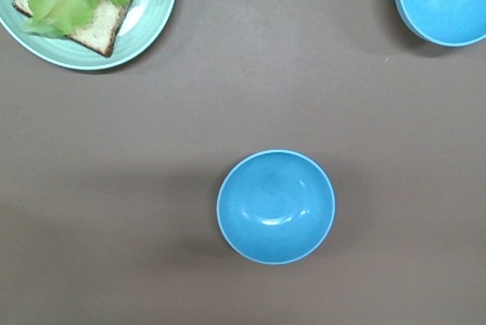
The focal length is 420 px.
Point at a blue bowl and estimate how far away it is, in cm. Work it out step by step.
Position in the image: (277, 203)
Opposite edges: (217, 207), (334, 207)
Size in pixels = 334 − 217 = 117 px
Actual size ≈ 13.6 cm
Distance from the camera = focal length × actual size ÷ size in pixels = 420 × 13.6 ÷ 117 = 48.8 cm
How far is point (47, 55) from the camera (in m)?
0.447
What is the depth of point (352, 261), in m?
0.554
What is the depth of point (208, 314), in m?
0.560
